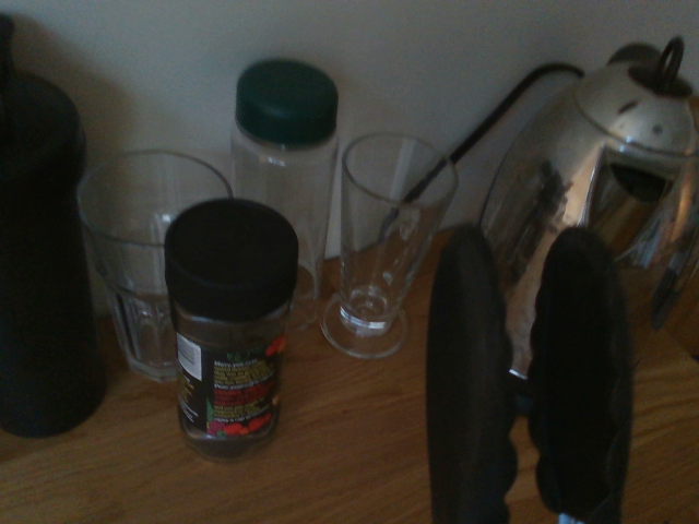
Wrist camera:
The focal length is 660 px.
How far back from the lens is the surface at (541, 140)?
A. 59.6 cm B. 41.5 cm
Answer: B
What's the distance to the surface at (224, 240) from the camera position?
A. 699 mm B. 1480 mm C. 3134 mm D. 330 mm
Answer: D
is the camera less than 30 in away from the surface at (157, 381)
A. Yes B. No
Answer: A
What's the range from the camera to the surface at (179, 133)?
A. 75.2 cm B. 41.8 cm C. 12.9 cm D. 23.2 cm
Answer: B
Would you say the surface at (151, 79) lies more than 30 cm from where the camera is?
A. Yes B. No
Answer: A
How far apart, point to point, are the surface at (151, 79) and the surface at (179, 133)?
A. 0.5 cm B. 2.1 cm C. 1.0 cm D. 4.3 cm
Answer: D
